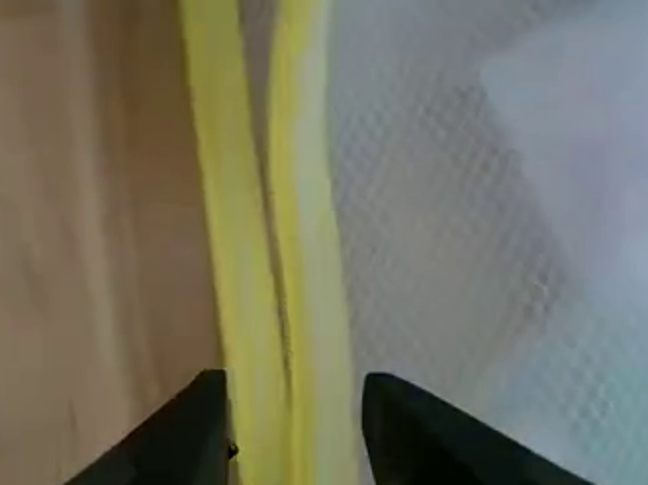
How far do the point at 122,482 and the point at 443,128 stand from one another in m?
0.145

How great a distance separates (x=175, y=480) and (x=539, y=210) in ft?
0.481

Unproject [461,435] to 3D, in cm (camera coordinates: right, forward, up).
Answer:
(1.7, 8.1, -2.4)

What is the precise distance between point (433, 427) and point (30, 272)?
112 mm

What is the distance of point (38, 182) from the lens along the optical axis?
0.156 metres

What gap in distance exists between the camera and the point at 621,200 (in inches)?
7.54

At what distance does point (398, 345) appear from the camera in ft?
0.558

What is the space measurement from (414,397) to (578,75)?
13.7 centimetres

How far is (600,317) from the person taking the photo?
18.3 centimetres

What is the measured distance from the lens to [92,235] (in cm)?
15.7

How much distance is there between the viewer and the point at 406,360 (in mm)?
169

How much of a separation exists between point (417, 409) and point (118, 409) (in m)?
0.090

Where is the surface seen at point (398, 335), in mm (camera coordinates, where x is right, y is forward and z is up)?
(19, 171, -25)

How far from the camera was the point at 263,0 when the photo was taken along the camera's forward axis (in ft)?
0.561

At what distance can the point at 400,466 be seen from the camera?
0.293ft

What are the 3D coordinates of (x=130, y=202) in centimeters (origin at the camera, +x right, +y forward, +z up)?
(-5.0, 16.1, 1.0)

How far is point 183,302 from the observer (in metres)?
0.159

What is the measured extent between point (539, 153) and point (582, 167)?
0.013 m
